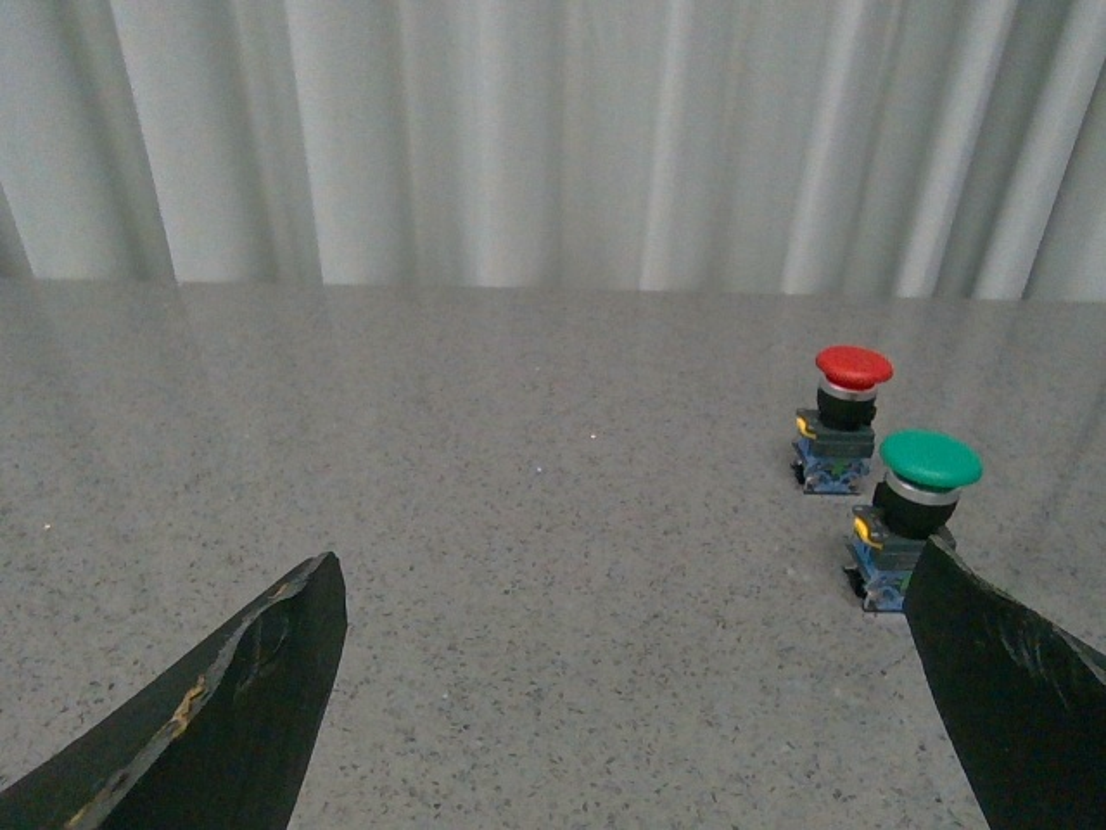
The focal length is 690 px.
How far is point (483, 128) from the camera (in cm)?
61.3
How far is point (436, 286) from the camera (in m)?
0.699
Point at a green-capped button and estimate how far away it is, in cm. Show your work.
Location: (930, 459)
Edge pixels: (883, 459), (980, 459)
Apparent size = 980 − 883 = 97 px
True size ≈ 3.6 cm
Distance = focal length × true size ÷ apparent size = 690 × 3.6 ÷ 97 = 25.6 cm
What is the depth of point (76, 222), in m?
0.671
